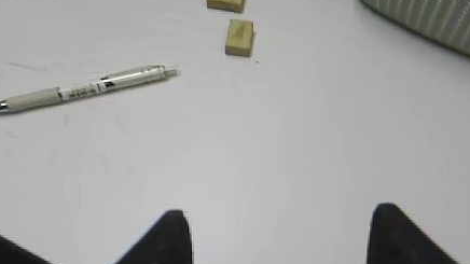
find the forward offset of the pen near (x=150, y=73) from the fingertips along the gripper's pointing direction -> ~31.5 cm.
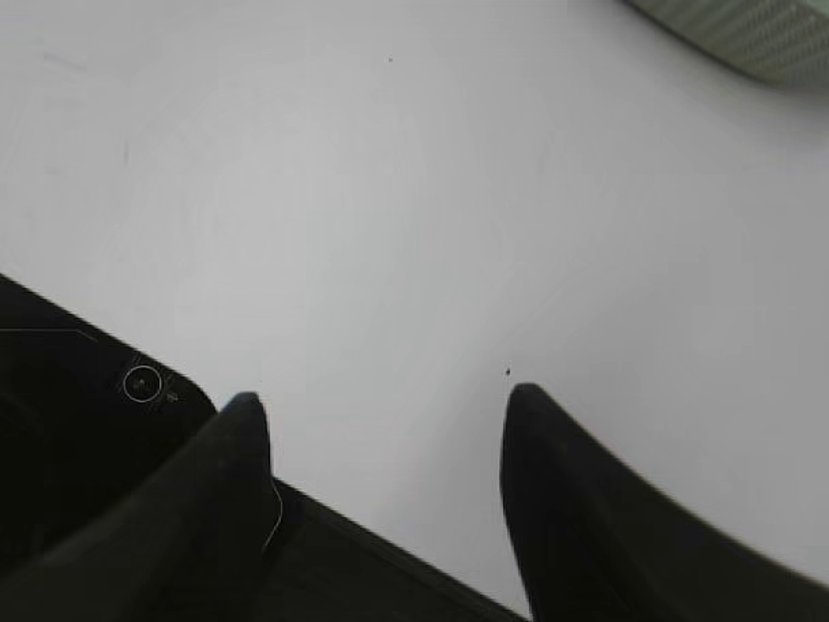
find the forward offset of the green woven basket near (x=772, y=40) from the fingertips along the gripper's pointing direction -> ~26.8 cm.
